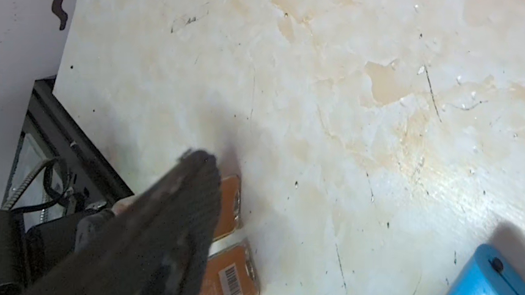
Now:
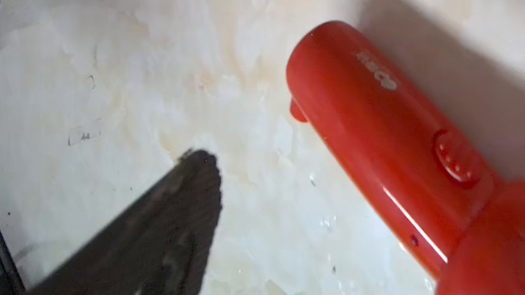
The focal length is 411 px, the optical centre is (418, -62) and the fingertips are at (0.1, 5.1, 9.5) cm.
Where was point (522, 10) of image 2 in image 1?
out of view
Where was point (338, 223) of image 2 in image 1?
[424, 6]
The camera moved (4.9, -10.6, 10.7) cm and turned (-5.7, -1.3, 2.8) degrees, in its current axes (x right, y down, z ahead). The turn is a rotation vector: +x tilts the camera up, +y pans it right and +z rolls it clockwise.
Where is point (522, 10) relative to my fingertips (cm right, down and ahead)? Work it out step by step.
Same point in image 1: out of view, so can't triangulate
Depth ≈ 14.4 cm
Right of the camera = (x − centre x) × depth / focal length = (522 − 418) × 14.4 / 411 = 3.6 cm
Down from the camera = (y − centre y) × depth / focal length = (10 − (-62)) × 14.4 / 411 = 2.5 cm
From the fingertips = (right, down, depth) − fingertips = (3.6, 2.5, 14.4) − (0.1, 5.1, 9.5) = (3.5, -2.6, 4.9) cm
Is that point where the fingertips would close? no
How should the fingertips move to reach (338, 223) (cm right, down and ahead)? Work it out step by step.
Same point in image 1: (424, 6)
Lens distortion: small
With the camera's turn undone = (424, 6) rotated by (5.7, 1.3, -2.8) degrees = (436, -36)
Parallax in y = -36 − 223 = -259 px
Pixels from centre = -36 − (-62) = 26 px
Depth = (focal length × move down − pixels from centre × move ahead) / parallax = (411 × (-10.6) − 26 × 10.7) / (-259) = (-4356.6 − 278.2) / (-259) = -4634.8 / (-259) = 17.9 cm
Right of the camera ≈ -3.5 cm
Down from the camera ≈ 11.6 cm
From the fingertips = (right, down, depth) − fingertips = (-3.5, 11.6, 17.9) − (0.1, 5.1, 9.5) = (-3.6, 6.5, 8.4) cm
Is that point where the fingertips would close? no
